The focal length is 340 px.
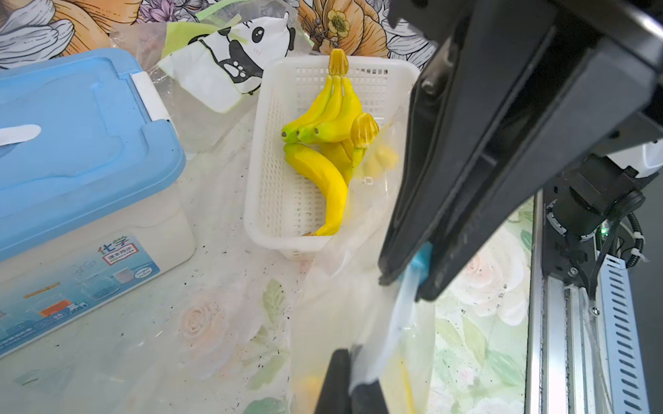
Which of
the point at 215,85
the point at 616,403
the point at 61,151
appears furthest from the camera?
the point at 215,85

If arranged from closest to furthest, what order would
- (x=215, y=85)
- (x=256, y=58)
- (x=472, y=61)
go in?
(x=472, y=61)
(x=215, y=85)
(x=256, y=58)

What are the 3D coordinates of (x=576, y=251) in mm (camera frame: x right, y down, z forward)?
(358, 59, 472)

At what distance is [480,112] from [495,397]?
0.403 meters

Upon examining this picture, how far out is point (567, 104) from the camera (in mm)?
84

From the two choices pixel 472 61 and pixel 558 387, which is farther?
pixel 558 387

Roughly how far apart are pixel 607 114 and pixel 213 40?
61.8cm

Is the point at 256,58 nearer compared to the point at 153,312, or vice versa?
the point at 153,312

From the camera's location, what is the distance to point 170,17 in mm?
676

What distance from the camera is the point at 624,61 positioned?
8.0 centimetres

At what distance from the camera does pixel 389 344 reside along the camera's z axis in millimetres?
91

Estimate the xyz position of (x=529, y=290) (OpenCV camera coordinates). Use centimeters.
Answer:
(27.7, 10.7, 46.1)

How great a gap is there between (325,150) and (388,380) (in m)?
0.402

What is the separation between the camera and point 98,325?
1.403 feet

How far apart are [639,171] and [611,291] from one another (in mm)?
181

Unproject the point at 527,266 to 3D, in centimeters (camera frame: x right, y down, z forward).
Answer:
(28.5, 8.0, 47.7)

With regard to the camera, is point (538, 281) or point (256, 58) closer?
point (538, 281)

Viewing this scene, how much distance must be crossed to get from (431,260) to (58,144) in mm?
391

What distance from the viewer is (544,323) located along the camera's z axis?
437 millimetres

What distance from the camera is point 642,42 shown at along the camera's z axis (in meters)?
0.080

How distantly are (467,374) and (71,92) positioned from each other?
544 mm

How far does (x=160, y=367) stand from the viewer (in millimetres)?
403

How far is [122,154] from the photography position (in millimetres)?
340
